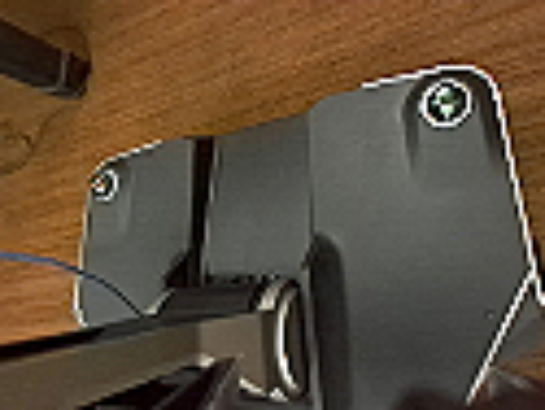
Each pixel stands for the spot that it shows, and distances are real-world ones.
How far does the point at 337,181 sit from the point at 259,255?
5.92 inches

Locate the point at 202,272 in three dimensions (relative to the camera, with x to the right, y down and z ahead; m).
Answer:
(-0.098, 0.096, 0.572)

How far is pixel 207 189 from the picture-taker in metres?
0.613

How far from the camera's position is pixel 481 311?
14.72 inches

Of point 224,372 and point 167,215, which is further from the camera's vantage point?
point 167,215

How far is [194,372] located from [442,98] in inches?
14.81

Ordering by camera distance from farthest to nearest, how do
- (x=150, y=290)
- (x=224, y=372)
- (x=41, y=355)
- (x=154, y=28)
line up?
1. (x=154, y=28)
2. (x=150, y=290)
3. (x=41, y=355)
4. (x=224, y=372)

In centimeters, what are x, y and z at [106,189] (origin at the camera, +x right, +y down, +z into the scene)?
(-26.8, -2.5, 67.1)

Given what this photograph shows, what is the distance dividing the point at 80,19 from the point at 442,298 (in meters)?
1.043

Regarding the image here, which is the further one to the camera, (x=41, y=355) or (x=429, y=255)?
(x=429, y=255)

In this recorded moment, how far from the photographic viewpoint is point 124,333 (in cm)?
29.8

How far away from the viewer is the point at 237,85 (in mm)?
705

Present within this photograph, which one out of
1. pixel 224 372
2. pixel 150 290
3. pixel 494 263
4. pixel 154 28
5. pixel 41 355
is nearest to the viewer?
pixel 224 372

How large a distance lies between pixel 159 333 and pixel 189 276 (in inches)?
10.57

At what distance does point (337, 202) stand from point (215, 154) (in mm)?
250

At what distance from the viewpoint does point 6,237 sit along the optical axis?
101.5cm

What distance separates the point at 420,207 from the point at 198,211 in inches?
12.58

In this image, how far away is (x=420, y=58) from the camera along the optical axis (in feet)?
1.757

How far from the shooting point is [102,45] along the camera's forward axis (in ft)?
3.190

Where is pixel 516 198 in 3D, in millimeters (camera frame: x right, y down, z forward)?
(251, -7, 384)

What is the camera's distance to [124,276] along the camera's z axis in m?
0.622

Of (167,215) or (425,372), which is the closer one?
(425,372)

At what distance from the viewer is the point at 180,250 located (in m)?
0.573
